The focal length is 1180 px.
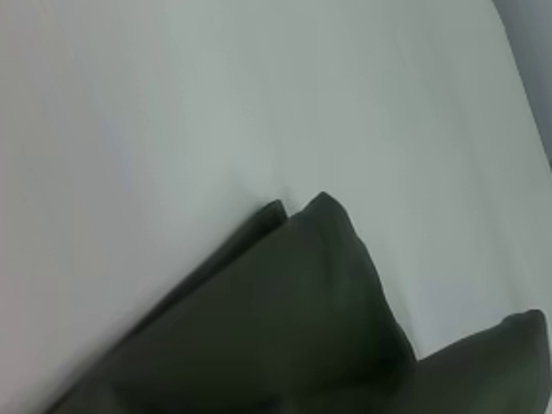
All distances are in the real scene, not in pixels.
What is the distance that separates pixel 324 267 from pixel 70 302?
11.7 centimetres

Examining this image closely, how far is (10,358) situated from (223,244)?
123 mm

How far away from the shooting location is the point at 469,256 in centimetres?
65.5

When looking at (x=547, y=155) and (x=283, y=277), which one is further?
(x=547, y=155)

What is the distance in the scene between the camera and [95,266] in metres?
0.381

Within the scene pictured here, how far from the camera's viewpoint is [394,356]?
0.477 m

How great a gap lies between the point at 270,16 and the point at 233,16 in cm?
3.4

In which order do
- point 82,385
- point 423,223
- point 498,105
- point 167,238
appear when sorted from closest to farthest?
point 82,385, point 167,238, point 423,223, point 498,105

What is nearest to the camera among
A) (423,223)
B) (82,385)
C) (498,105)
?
(82,385)

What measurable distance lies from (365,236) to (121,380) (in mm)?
218

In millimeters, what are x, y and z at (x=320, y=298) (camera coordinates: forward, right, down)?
(444, 17, 34)

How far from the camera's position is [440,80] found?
2.332ft

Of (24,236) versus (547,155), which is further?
(547,155)

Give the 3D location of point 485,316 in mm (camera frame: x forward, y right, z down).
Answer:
(643, 114, 60)

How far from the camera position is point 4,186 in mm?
358

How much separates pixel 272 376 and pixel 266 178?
0.341 feet

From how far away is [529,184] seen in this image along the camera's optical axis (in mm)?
791

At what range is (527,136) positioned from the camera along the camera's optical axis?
2.708 feet

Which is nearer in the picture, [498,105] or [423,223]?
[423,223]

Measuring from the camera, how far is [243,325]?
40.7cm

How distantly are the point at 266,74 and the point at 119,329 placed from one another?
17.3cm

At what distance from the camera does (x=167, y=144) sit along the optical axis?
43.6 cm

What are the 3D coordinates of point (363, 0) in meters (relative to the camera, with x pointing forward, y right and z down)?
(0.648, 0.048, -0.115)
